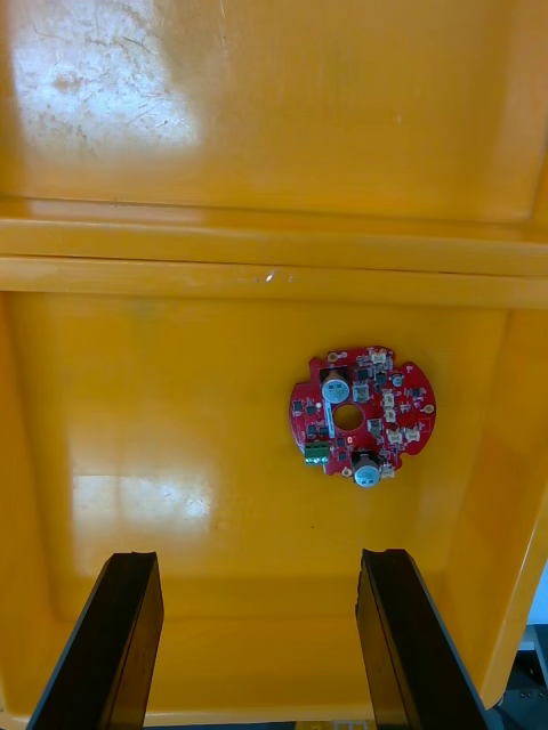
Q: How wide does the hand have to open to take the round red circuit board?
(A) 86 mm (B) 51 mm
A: (A) 86 mm
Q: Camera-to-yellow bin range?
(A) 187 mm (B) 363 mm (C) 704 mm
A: (A) 187 mm
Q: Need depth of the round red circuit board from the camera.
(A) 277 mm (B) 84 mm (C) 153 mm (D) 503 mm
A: (A) 277 mm
